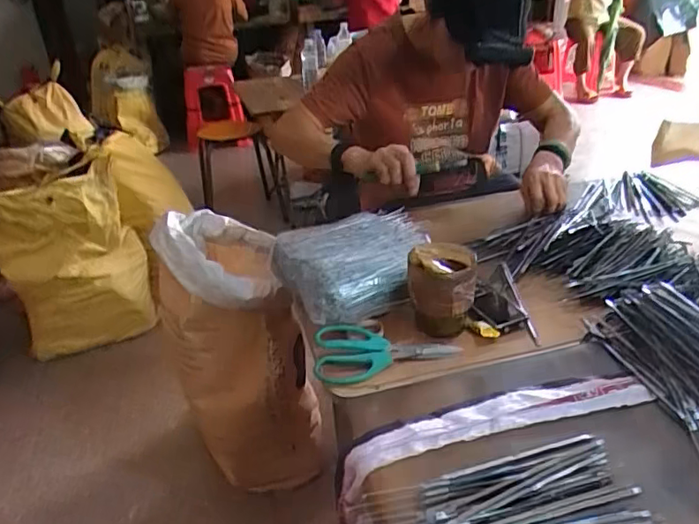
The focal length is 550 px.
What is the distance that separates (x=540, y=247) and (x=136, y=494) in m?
1.084

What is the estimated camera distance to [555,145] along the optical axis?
1121 mm

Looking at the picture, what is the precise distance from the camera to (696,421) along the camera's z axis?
1.862 feet

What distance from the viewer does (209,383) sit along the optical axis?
3.836 feet

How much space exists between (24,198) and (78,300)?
1.170 ft

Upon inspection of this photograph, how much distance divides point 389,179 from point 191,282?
447mm

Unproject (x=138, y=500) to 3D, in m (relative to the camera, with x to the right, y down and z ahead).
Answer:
(-0.499, 0.564, 1.295)

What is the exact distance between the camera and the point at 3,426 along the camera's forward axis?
157.2cm

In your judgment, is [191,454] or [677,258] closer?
[677,258]

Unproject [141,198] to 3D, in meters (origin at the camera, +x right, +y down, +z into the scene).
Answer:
(-0.659, -0.203, 1.741)

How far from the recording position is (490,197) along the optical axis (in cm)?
114.4

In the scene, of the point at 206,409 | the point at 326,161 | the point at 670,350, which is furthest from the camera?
the point at 206,409

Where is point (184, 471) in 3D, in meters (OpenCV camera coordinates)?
(-0.404, 0.515, 1.347)

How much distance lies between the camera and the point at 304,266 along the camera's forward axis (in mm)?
798

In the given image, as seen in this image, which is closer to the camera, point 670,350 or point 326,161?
point 670,350

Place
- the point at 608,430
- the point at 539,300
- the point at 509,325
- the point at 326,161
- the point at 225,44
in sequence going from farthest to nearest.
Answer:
the point at 225,44
the point at 326,161
the point at 539,300
the point at 509,325
the point at 608,430

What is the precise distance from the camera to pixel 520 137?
8.677 ft

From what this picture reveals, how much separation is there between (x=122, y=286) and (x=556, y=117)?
136.4cm

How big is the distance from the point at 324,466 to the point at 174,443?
17.52 inches

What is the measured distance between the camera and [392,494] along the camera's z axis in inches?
20.02

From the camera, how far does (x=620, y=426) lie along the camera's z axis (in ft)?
1.870

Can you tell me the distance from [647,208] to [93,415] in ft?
4.983

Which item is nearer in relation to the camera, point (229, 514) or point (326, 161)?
point (326, 161)
